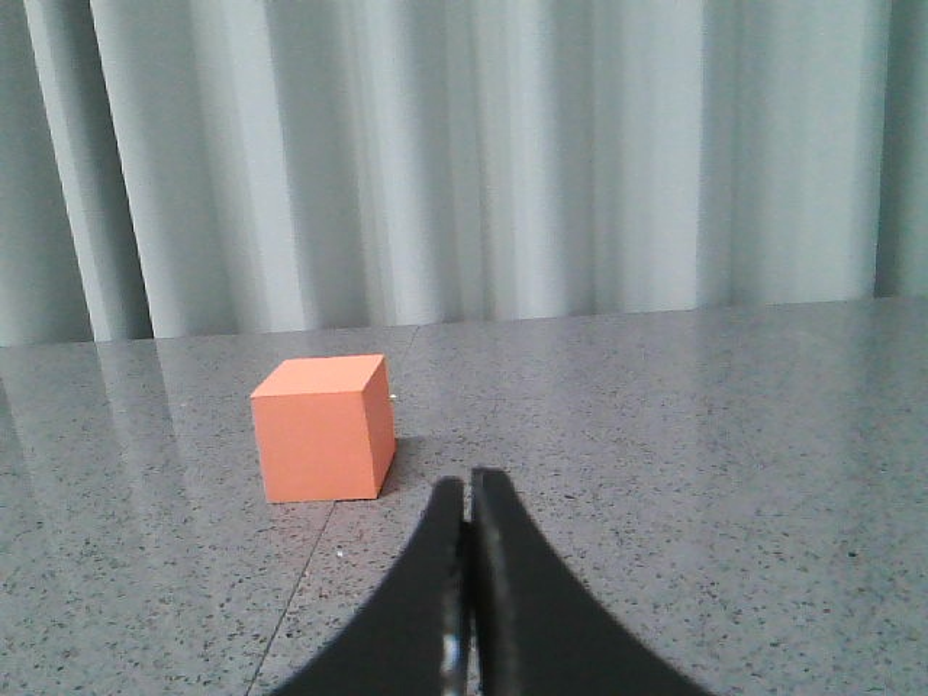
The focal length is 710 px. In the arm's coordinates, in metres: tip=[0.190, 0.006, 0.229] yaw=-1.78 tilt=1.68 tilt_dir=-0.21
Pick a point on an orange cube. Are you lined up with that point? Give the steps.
Orange cube: pixel (321, 409)
Going straight down, the gripper lands: below the image
Offset right in the image: about -0.083 m
Offset up in the image: about 0.244 m
Image right, in the arm's axes = (cos(yaw), sin(yaw)) = (cos(-1.78), sin(-1.78)) = (-0.208, -0.978)
Image up, in the arm's axes = (-sin(yaw), cos(yaw)) = (0.978, -0.208)
Move = offset right * image right + offset up * image up = -0.083 * (-0.208, -0.978) + 0.244 * (0.978, -0.208) = (0.256, 0.030) m
Target = tip + move = (0.190, 0.006) + (0.256, 0.030) = (0.446, 0.036) m
Distance to move = sqrt(0.256^2 + 0.030^2) = 0.258 m
Lined up (within 0.02 m)? 0.258 >= 0.02, so no
